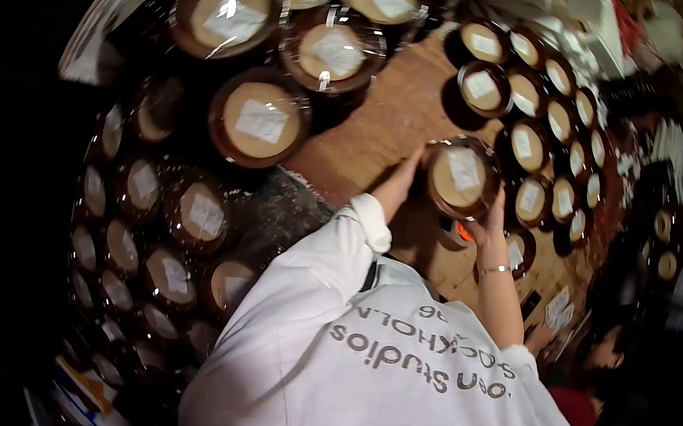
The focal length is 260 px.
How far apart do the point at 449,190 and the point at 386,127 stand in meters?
0.233

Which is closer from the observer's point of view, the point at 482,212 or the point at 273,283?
the point at 273,283

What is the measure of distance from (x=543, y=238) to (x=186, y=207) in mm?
932

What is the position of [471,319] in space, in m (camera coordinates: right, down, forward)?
(0.169, 0.142, 0.287)

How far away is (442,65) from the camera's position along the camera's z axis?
0.533 m

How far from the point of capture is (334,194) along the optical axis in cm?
58.7

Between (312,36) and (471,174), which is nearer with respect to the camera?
(312,36)

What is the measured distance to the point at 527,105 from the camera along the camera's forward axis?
494 mm

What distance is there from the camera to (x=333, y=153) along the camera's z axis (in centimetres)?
57.2

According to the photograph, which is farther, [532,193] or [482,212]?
[532,193]

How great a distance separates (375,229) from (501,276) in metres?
0.229

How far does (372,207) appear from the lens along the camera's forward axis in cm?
36.4

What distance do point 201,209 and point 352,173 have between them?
33.3 cm

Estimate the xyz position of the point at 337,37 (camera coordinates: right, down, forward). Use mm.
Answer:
(-8, -265, 326)

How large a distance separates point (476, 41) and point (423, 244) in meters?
0.544

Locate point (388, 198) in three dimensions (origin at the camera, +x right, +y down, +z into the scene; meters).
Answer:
(0.078, -0.025, 0.426)

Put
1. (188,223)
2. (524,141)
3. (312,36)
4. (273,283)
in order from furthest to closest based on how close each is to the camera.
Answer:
(524,141) > (188,223) > (312,36) > (273,283)

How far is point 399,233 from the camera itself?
1.957 feet

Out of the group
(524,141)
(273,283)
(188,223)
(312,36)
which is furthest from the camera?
(524,141)

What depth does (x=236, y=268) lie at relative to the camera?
40.4 cm

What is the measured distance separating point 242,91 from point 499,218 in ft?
1.518

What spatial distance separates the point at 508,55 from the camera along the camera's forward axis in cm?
47.5

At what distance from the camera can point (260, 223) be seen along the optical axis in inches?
22.34
